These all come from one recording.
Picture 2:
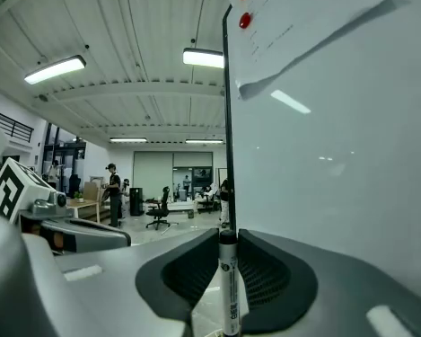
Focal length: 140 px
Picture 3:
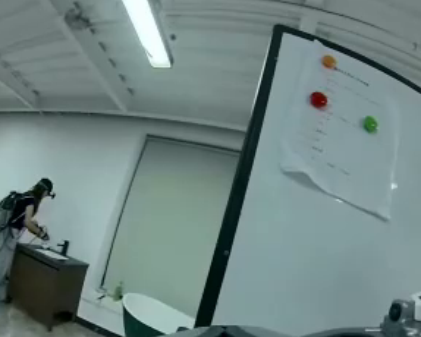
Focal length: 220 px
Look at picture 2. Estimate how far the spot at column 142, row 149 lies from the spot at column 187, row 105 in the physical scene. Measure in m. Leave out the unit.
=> 2.39
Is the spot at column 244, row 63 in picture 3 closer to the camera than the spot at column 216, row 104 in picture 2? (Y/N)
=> Y
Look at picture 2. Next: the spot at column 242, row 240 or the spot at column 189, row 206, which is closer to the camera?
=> spot at column 242, row 240
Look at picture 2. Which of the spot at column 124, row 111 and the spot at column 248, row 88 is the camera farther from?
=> spot at column 124, row 111
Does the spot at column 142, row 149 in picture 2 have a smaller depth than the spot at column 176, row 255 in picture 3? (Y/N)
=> N
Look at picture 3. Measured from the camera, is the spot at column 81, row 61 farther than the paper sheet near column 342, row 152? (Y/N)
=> Y
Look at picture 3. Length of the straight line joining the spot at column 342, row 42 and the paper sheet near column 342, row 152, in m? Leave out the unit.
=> 1.65
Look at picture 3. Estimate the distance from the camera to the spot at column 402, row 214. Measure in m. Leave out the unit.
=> 0.28
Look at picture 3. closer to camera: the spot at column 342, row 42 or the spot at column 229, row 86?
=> spot at column 342, row 42
